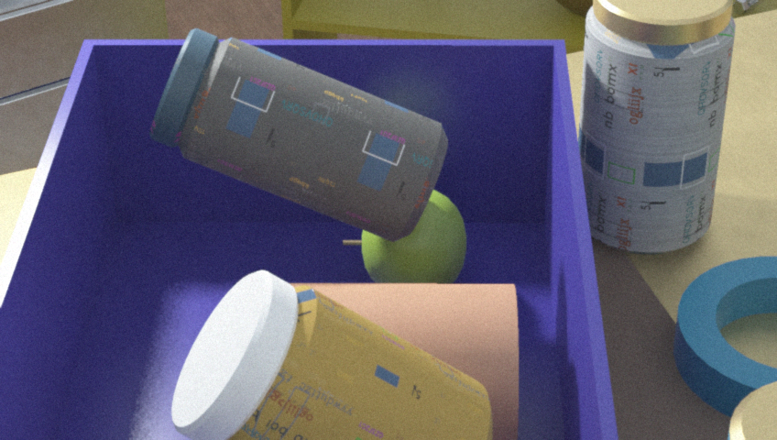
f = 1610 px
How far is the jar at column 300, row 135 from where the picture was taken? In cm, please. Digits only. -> 77.3
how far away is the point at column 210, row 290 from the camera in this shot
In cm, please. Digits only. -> 88.1
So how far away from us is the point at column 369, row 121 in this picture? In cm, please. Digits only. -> 78.1
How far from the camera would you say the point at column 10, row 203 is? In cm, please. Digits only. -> 95.8
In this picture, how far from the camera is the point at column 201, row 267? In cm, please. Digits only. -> 89.8
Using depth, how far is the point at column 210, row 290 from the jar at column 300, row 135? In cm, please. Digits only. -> 14.5
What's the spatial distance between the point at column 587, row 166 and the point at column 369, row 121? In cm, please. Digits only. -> 16.5
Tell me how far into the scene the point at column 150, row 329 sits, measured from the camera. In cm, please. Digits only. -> 85.3
